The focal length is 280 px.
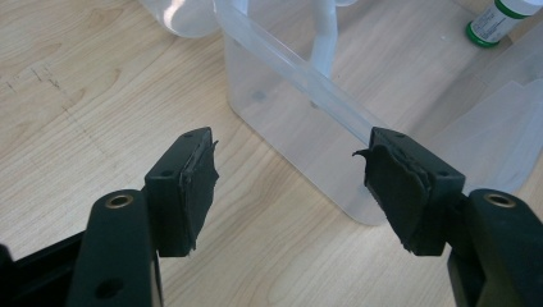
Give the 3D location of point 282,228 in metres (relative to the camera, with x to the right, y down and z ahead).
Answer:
(0.008, 0.054, 0.202)

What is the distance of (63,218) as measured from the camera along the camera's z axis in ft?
0.622

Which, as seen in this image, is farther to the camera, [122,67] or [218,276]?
[122,67]

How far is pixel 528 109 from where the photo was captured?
0.158 m

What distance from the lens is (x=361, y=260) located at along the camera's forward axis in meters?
0.199

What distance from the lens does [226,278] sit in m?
0.184

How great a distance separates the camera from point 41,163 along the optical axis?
204mm

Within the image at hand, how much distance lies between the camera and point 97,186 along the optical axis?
20.1 centimetres

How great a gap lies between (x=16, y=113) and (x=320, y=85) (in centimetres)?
24.0

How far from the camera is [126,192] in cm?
7.4

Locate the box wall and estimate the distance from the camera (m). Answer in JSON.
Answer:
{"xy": [301, 70], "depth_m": 0.137}

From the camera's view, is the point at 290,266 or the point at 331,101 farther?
the point at 290,266

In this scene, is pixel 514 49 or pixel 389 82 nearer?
pixel 389 82

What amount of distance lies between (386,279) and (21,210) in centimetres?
25.8

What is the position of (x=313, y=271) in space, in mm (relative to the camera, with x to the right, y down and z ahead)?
(29, 82, 192)

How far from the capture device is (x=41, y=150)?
207mm

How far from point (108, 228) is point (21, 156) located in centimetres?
20.6

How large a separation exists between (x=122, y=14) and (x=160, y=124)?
0.442 ft
